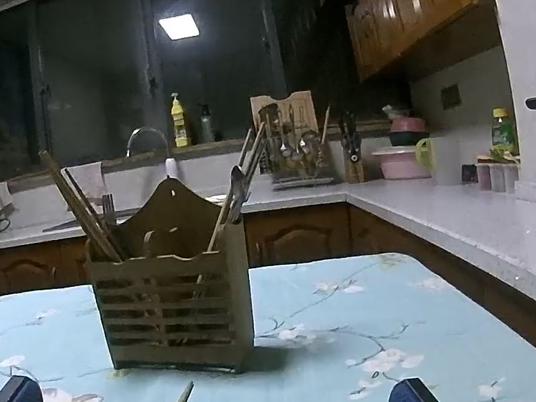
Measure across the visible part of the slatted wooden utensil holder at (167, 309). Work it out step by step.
Physical size ≈ 19.0 cm
Opposite edges: (161, 184), (175, 365)
Apparent size = √((175 - 161)² + (365 - 184)²) = 182 px
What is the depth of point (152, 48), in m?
2.055
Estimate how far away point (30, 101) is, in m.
2.184
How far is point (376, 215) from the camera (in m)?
1.019
